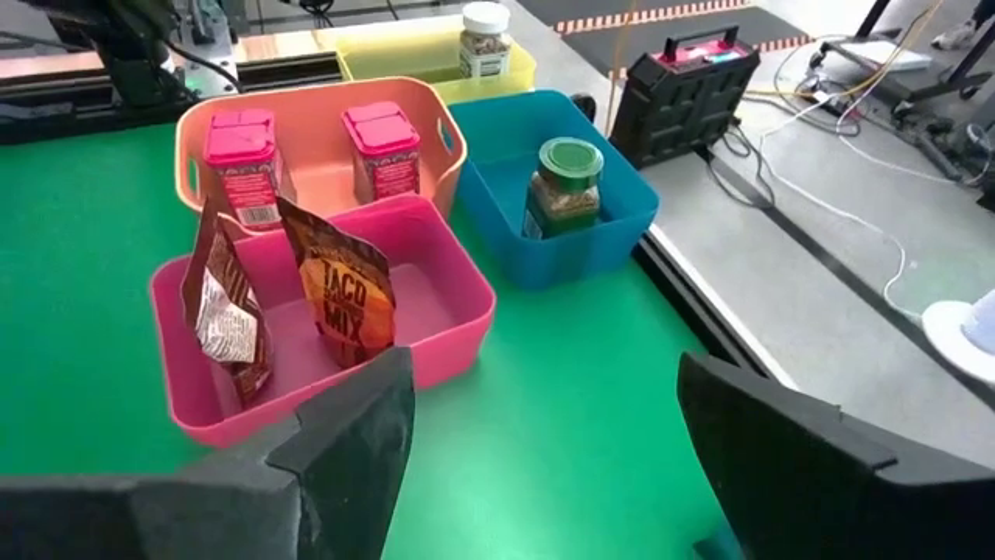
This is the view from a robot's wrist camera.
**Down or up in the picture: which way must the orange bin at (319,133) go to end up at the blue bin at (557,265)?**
down

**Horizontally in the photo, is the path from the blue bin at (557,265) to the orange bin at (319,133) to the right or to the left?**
left

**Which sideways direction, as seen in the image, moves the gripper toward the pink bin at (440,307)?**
left

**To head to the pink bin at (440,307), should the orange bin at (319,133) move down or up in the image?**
down

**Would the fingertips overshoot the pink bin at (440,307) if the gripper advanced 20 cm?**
no

